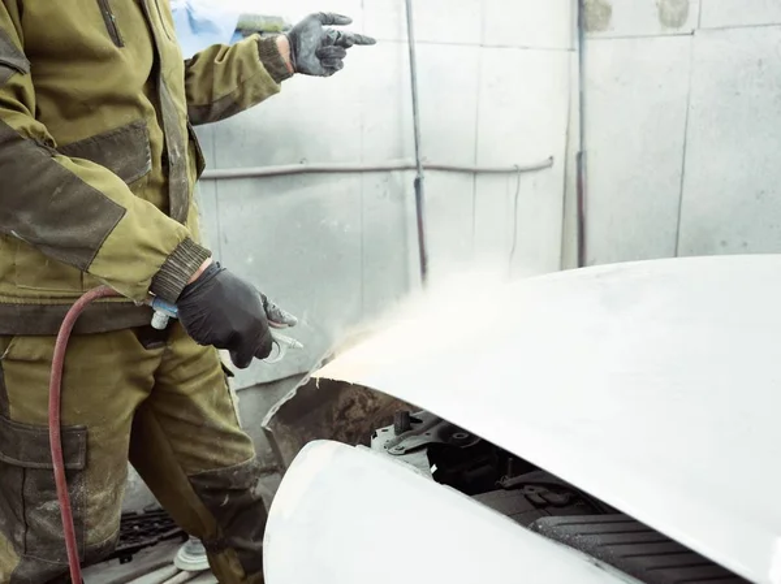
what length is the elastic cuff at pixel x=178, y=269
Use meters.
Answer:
approximately 0.09 m
